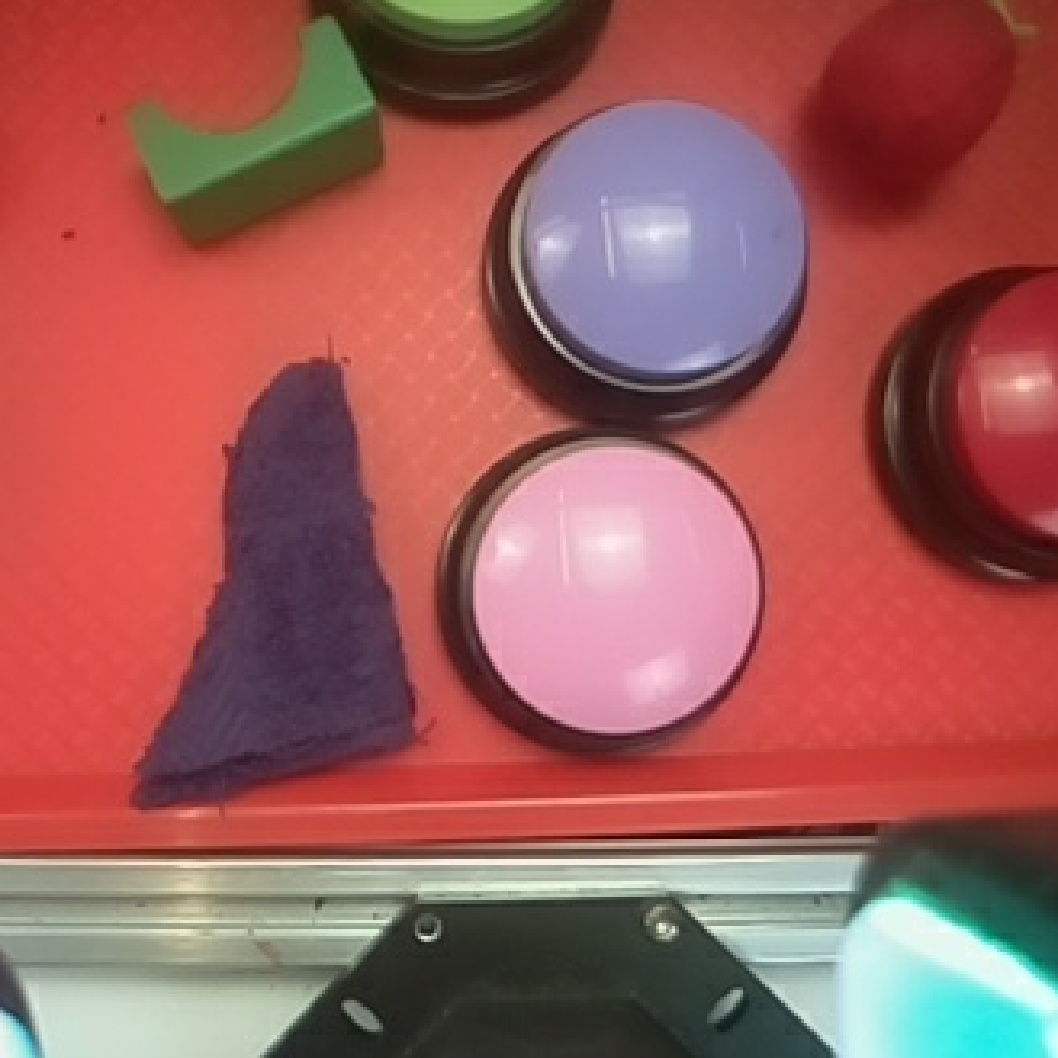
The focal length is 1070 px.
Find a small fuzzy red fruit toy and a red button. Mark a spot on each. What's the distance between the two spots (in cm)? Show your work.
Small fuzzy red fruit toy: pixel (908, 85), depth ≈ 25.7 cm
Red button: pixel (1049, 416), depth ≈ 26.2 cm
Offset across the image ≈ 9.0 cm
Depth offset = 26.2 - 25.7 = 0.5 cm
Straight-line distance = √(offset across the image² + depth offset²) = √(9.0² + 0.5²) = 9.0 cm
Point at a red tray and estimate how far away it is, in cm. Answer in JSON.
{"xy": [20, 532], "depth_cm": 29.5}
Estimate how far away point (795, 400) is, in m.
0.296
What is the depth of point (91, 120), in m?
0.302
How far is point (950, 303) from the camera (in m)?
0.281
